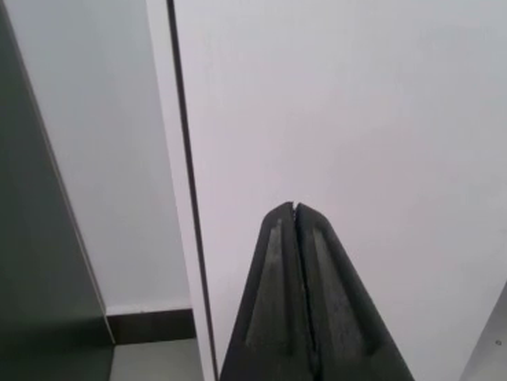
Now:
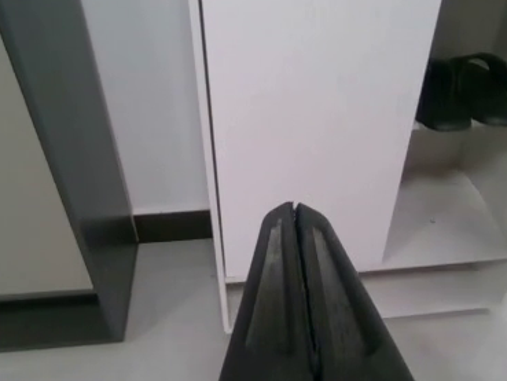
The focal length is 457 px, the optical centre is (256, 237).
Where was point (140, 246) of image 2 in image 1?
[117, 349]
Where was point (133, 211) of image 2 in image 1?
[107, 310]
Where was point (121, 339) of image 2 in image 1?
out of view
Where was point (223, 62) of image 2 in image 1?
[219, 198]
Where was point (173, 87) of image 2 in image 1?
[154, 167]
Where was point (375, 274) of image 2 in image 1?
out of view
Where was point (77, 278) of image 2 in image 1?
out of view
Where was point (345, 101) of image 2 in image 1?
[414, 242]
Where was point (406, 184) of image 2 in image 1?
hidden
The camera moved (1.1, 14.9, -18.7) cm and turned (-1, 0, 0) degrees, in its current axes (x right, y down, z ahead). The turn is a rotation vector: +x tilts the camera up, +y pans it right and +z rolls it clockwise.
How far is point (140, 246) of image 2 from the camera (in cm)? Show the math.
Match in image 1: (117, 349)
Lens distortion: small
With the camera's turn undone = (117, 349) rotated by (1, 0, 0) degrees = (118, 341)
Disparity in y = 341 - 246 = 95 px
Pixels from centre = 341 - 237 = 104 px
Depth = (focal length * move down - pixels from centre * move ahead) / disparity = (457 * 14.9 - 104 * (-18.7)) / 95 = (6809.3 - (-1944.8)) / 95 = 8754.1 / 95 = 92.1 cm
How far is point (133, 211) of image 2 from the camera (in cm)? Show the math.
Match in image 1: (107, 310)
Lens distortion: small
With the camera's turn undone = (107, 310) rotated by (1, 0, 0) degrees = (107, 302)
Disparity in y = 302 - 211 = 91 px
Pixels from centre = 302 - 237 = 65 px
Depth = (focal length * move down - pixels from centre * move ahead) / disparity = (457 * 14.9 - 65 * (-18.7)) / 91 = (6809.3 - (-1215.5)) / 91 = 8024.8 / 91 = 88.2 cm
